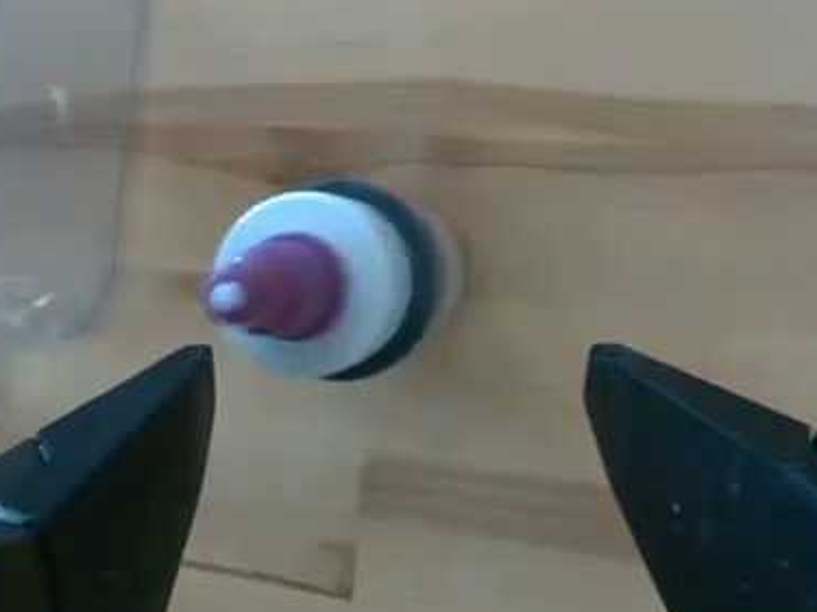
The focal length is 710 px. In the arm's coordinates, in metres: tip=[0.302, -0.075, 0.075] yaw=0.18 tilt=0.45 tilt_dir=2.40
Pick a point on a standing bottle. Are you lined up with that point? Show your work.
Standing bottle: at (321, 282)
Spot straight below the gripper: (481, 332)
Gap right in the image ≈ -0.020 m
Gap up in the image ≈ 0.015 m
Image right, in the arm's axes = (cos(yaw), sin(yaw)) = (cos(0.18), sin(0.18)) = (0.984, 0.179)
Image up, in the arm's axes = (-sin(yaw), cos(yaw)) = (-0.179, 0.984)
Move = gap right · image right + gap up · image up = -0.020 · (0.984, 0.179) + 0.015 · (-0.179, 0.984) = (-0.022, 0.011) m
Goal = tip + move = (0.302, -0.075) + (-0.022, 0.011) = (0.280, -0.064) m
Length of the move = √((-0.022)² + 0.011²) = 0.025 m
Lined up (within 0.02 m)? 0.025 ≥ 0.02, so no
